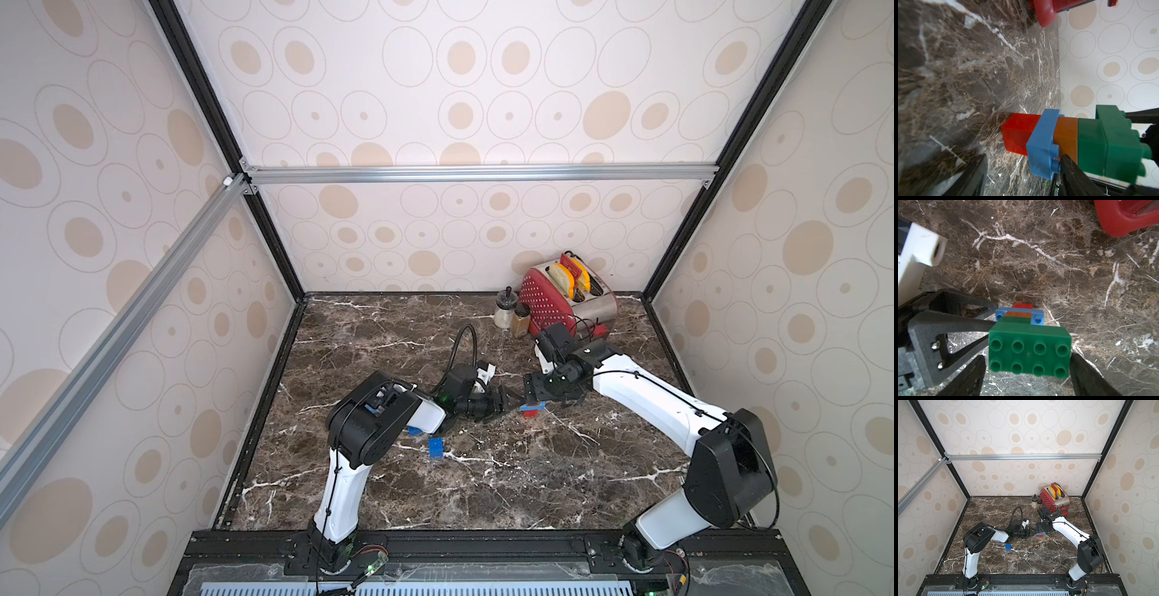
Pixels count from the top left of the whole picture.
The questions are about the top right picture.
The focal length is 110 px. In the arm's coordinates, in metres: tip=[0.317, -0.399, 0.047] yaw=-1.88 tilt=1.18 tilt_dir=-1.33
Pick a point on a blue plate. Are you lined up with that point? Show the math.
Blue plate: pixel (1041, 144)
Spot straight below the gripper: (1022, 160)
Offset right in the picture ≈ 0.000 m
Offset up in the picture ≈ 0.016 m
Picture right, in the arm's axes = (cos(yaw), sin(yaw)) = (cos(-1.88), sin(-1.88)) = (-0.304, -0.953)
Picture up, in the arm's axes = (-sin(yaw), cos(yaw)) = (0.953, -0.304)
Move = offset right · picture right + offset up · picture up = 0.000 · (-0.304, -0.953) + 0.016 · (0.953, -0.304) = (0.015, -0.005) m
New position = tip + move = (0.317, -0.399) + (0.015, -0.005) = (0.332, -0.404) m
Length of the move = √(0.015² + (-0.005)²) = 0.016 m
Lined up (within 0.02 m)? 0.016 < 0.02, so yes
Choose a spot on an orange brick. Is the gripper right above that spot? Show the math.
Orange brick: pixel (1067, 134)
Spot straight below the gripper: (1022, 160)
Offset right in the picture ≈ 0.015 m
Offset up in the picture ≈ 0.021 m
Picture right, in the arm's axes = (cos(yaw), sin(yaw)) = (cos(-1.88), sin(-1.88)) = (-0.304, -0.953)
Picture up, in the arm's axes = (-sin(yaw), cos(yaw)) = (0.953, -0.304)
Move = offset right · picture right + offset up · picture up = 0.015 · (-0.304, -0.953) + 0.021 · (0.953, -0.304) = (0.015, -0.021) m
New position = tip + move = (0.317, -0.399) + (0.015, -0.021) = (0.332, -0.420) m
Length of the move = √(0.015² + (-0.021)²) = 0.026 m
Lined up (within 0.02 m)? 0.026 ≥ 0.02, so no
